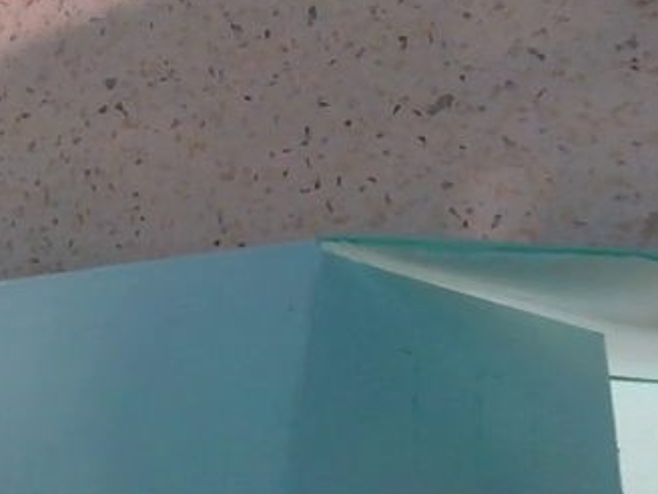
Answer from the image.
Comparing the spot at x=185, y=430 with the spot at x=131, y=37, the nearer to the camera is the spot at x=185, y=430.
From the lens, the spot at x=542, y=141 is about 20.4 cm away.
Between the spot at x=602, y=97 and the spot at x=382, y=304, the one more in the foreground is the spot at x=382, y=304.
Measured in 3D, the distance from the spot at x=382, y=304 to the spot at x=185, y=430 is 3.1 cm.
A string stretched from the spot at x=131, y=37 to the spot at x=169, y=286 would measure 16.1 cm.
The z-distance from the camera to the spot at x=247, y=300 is 10.6 cm.
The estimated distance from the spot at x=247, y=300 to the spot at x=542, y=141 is 12.2 cm.
